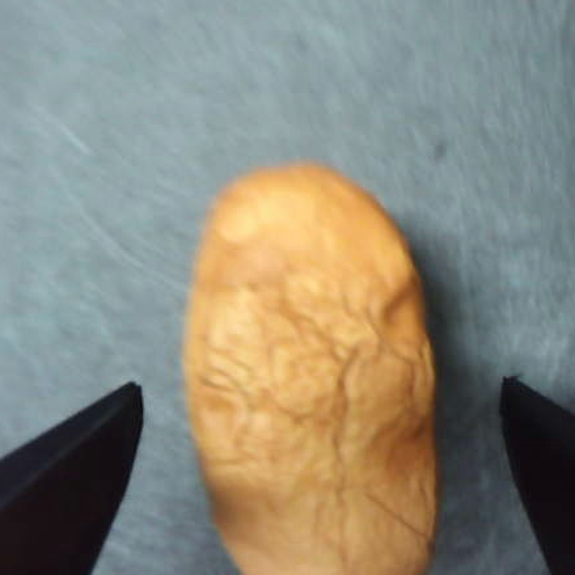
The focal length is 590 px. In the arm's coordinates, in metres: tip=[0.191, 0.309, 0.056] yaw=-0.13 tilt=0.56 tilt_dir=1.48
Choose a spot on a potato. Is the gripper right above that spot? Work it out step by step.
Potato: at (311, 379)
Where the gripper would land: (325, 400)
Gap right in the picture ≈ -0.003 m
Gap up in the picture ≈ 0.005 m
Picture right, in the arm's axes = (cos(yaw), sin(yaw)) = (cos(-0.13), sin(-0.13)) = (0.992, -0.130)
Picture up, in the arm's axes = (-sin(yaw), cos(yaw)) = (0.130, 0.992)
Move = gap right × picture right + gap up × picture up = -0.003 × (0.992, -0.130) + 0.005 × (0.130, 0.992) = (-0.002, 0.005) m
Target = tip + move = (0.191, 0.309) + (-0.002, 0.005) = (0.189, 0.314) m
Distance to move = √((-0.002)² + 0.005²) = 0.005 m
Lined up (within 0.02 m)? 0.005 < 0.02, so yes
